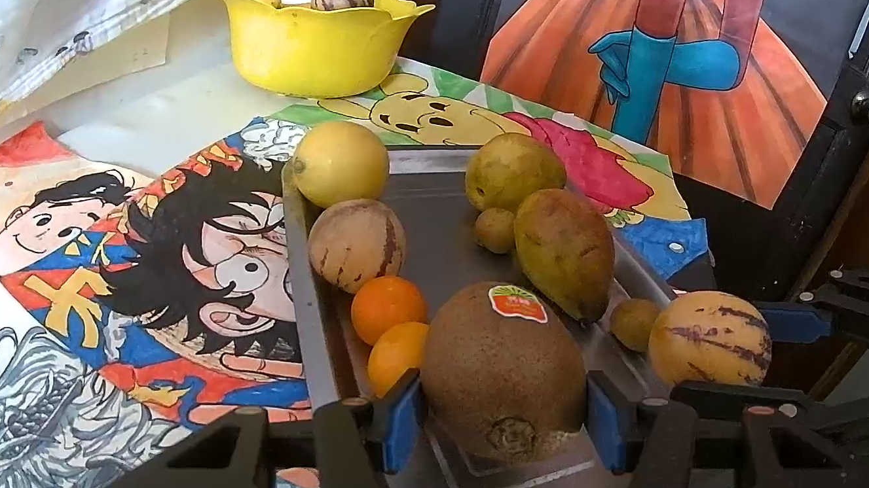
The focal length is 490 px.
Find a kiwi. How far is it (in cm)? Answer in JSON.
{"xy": [501, 383], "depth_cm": 12.7}
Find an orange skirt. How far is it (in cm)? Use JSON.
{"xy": [738, 140], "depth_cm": 76.5}
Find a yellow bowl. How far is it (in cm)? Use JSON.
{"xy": [305, 52], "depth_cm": 36.1}
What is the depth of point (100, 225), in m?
0.203
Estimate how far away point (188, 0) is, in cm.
34.8
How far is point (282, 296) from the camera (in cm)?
21.6
